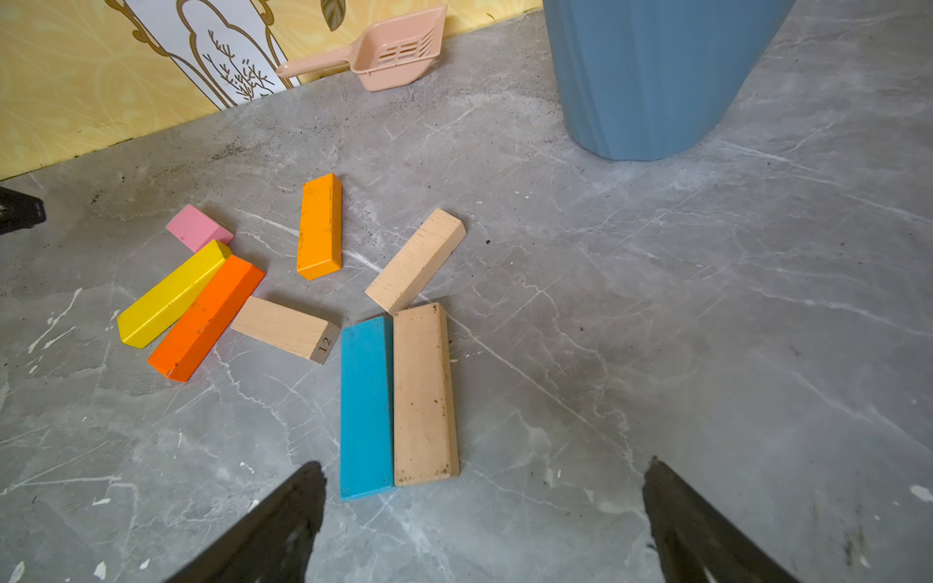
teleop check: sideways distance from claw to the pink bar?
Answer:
254 millimeters to the left
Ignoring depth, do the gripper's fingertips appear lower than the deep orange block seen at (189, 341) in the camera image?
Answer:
yes
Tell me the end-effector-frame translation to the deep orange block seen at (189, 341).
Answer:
203 millimeters to the left; 43 millimeters down; 127 millimeters forward
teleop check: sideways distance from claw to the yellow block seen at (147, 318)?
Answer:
253 millimeters to the left
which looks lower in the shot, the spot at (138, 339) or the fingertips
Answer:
the fingertips
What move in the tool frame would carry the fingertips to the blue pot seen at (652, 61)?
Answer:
85 millimeters to the right; 111 millimeters up; 130 millimeters forward
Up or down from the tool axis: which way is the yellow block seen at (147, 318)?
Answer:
down
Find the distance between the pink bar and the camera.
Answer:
294 millimeters
